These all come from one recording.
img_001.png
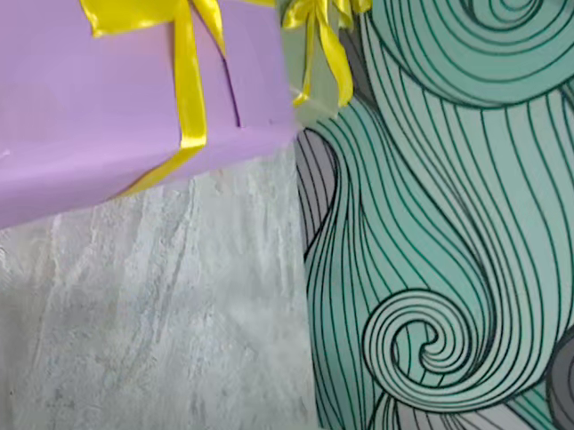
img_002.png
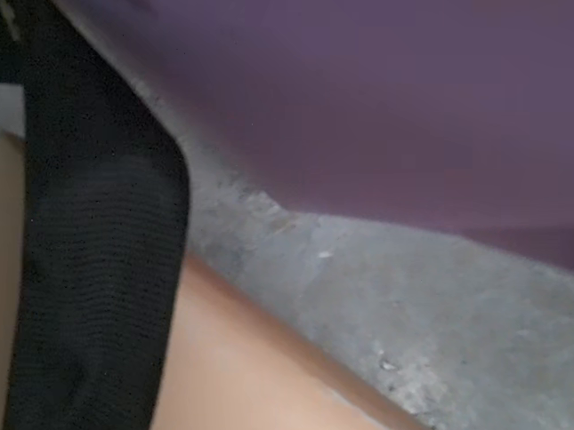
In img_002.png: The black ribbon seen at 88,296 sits 8.5 centimetres from the camera.
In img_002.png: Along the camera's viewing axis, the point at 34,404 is 8.2 centimetres out.
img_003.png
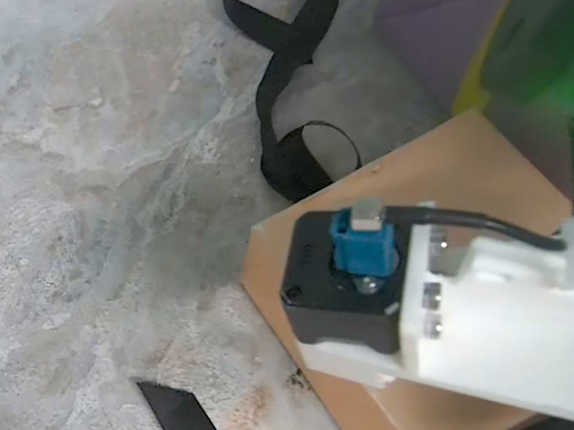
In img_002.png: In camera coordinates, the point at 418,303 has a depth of 17.2 centimetres.
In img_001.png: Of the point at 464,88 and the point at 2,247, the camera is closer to the point at 2,247.
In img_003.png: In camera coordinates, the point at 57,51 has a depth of 41.9 centimetres.
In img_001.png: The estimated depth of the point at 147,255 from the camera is 43.5 centimetres.
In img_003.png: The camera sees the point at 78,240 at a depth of 35.4 centimetres.
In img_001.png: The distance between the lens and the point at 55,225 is 35.8 centimetres.
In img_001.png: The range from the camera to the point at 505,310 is 66.8 centimetres.
